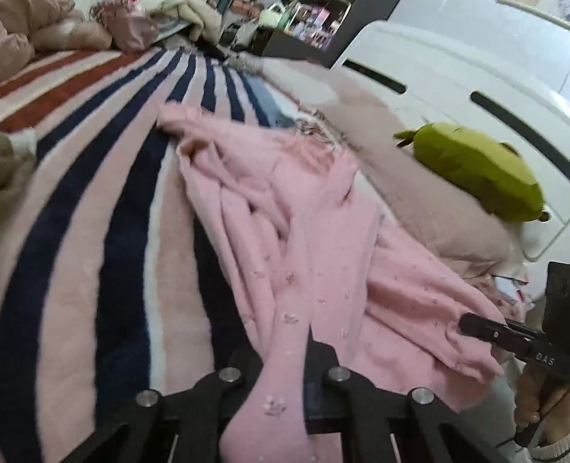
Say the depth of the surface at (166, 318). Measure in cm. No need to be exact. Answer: 15 centimeters
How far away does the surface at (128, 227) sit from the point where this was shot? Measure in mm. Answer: 190 millimeters
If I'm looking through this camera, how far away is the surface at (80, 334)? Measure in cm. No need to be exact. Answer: 11 centimeters
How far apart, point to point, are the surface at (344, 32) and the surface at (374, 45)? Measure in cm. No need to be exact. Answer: 26 centimeters
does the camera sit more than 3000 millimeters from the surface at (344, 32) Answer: no
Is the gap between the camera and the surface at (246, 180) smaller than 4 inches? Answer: no
